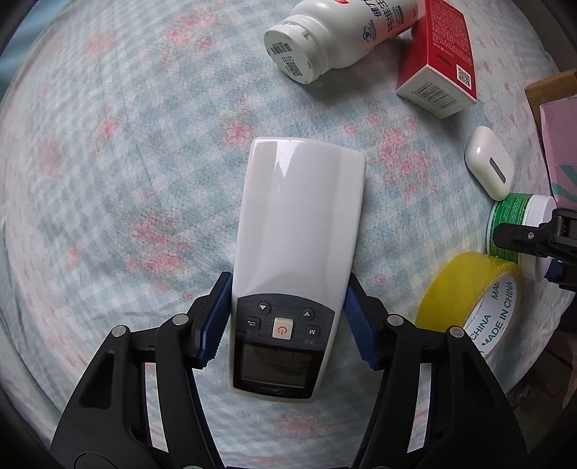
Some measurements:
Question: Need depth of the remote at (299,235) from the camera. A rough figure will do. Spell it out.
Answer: one hundred millimetres

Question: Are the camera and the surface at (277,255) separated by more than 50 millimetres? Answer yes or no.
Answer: yes

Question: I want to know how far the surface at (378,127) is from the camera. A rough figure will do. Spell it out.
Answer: one hundred eighteen millimetres

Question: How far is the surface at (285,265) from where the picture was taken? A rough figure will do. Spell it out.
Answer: one hundred one millimetres

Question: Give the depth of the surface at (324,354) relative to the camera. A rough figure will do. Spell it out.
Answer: one hundred three millimetres

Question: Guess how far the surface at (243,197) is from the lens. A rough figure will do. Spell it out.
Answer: one hundred one millimetres

